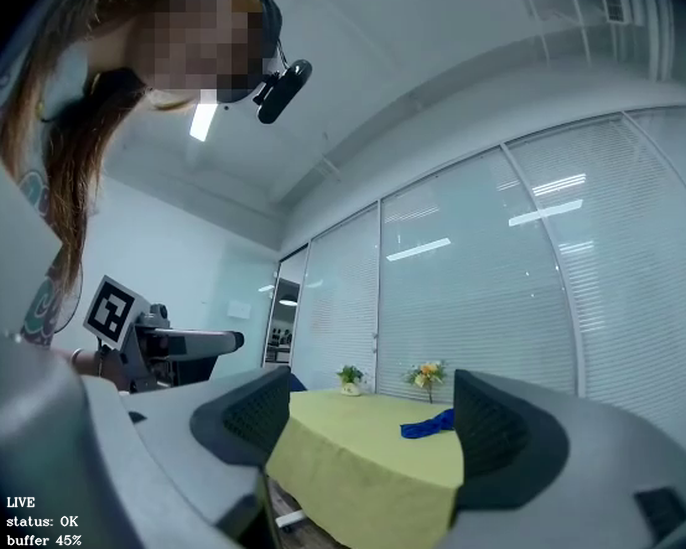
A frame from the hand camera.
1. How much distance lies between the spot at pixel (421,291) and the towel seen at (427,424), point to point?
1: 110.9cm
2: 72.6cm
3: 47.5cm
2
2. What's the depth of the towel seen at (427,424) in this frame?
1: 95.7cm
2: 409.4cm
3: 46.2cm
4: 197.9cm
3
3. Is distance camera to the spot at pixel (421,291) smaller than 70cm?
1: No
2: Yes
1
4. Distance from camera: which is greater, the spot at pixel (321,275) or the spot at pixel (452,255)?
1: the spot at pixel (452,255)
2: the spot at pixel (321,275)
2
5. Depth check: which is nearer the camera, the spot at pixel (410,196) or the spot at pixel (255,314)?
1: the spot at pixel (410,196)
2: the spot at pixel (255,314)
1
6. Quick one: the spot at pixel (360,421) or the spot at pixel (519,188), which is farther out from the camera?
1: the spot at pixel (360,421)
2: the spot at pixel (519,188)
2
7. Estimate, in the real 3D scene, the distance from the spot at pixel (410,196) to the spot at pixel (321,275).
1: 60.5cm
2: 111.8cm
2
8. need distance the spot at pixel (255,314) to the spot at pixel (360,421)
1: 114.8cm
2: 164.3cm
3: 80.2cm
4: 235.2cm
4
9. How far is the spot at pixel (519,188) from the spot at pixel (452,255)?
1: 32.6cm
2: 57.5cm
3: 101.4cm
2
